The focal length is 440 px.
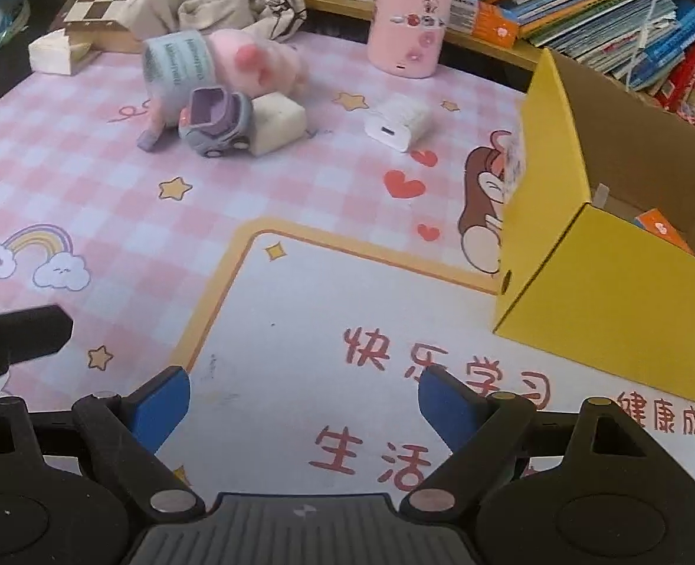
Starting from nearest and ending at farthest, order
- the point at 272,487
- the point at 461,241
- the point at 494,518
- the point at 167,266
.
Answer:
the point at 494,518 → the point at 272,487 → the point at 167,266 → the point at 461,241

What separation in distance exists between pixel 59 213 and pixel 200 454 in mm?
215

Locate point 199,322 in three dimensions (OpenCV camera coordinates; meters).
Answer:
(-0.088, 0.024, 0.251)

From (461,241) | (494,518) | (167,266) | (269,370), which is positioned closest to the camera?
(494,518)

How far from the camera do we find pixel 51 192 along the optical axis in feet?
0.956

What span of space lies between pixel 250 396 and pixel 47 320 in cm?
12.8

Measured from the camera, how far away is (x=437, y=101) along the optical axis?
1.457ft

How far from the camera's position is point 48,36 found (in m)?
0.372

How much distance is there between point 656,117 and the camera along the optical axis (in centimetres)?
31.1

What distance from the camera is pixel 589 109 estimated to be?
335 millimetres

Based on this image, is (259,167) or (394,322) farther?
(259,167)

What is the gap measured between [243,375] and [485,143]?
0.325 metres

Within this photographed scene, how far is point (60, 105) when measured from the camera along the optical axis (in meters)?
0.361

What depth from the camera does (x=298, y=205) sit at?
0.318 metres

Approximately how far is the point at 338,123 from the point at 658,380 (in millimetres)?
349

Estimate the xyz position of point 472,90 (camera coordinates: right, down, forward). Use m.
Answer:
(0.156, -0.228, 0.481)

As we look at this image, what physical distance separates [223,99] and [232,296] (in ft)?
0.492

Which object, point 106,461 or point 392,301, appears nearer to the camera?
point 106,461

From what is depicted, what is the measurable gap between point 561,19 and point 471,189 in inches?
14.57

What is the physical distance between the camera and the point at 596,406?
8.6 centimetres

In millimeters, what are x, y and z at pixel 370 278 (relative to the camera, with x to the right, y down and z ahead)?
(15, -3, 289)

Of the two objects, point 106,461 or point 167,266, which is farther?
point 167,266

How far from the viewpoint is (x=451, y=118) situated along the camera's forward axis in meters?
0.429
